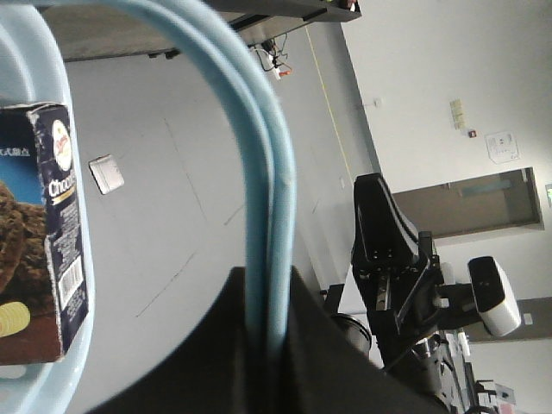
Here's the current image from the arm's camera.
Q: Tell me how far into the scene the handle located at x=260, y=155 sits, measured from the camera. In meters, please.
A: 0.09 m
Q: the depth at the spot at x=124, y=363? In meters, please.
A: 1.29 m
Q: The spot at x=144, y=108 or the cookies located at x=39, y=234, which one's closer?
A: the cookies located at x=39, y=234
Q: What's the as-the-crow-flies distance from the cookies located at x=39, y=234 to the handle located at x=260, y=155? In meters, please.
A: 0.16 m
Q: What is the depth value of the spot at x=107, y=204? In meters, please.
A: 1.38 m
Q: Say the depth of the spot at x=140, y=214. In meters, please.
A: 1.51 m
Q: how much deeper in the frame is the spot at x=200, y=193 than the spot at x=204, y=341
In meters, please.
A: 1.82 m
